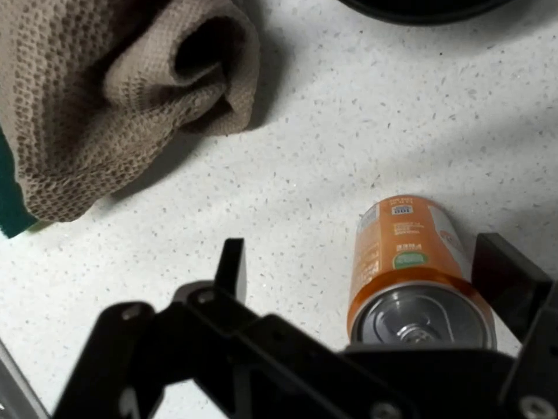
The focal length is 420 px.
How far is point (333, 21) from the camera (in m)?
0.23
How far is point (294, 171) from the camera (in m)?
0.26
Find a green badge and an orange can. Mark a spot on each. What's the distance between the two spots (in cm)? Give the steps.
Green badge: pixel (406, 259), depth ≈ 17.5 cm
Orange can: pixel (417, 303), depth ≈ 16.4 cm
Offset across the image ≈ 1.5 cm
Depth offset = 17.5 - 16.4 = 1.1 cm
Straight-line distance = √(offset across the image² + depth offset²) = √(1.5² + 1.1²) = 1.9 cm
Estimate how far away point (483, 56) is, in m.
0.22
